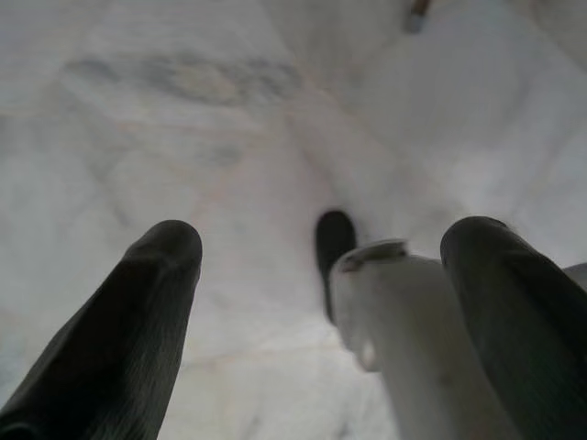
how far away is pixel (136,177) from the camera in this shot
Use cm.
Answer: approximately 59.1 cm
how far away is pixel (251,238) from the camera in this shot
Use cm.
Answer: approximately 59.6 cm
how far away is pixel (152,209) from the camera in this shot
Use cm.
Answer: approximately 59.5 cm
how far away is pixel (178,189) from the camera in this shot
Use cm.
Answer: approximately 59.1 cm
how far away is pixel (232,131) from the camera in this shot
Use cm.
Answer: approximately 58.5 cm
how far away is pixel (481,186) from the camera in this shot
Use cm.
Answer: approximately 59.3 cm
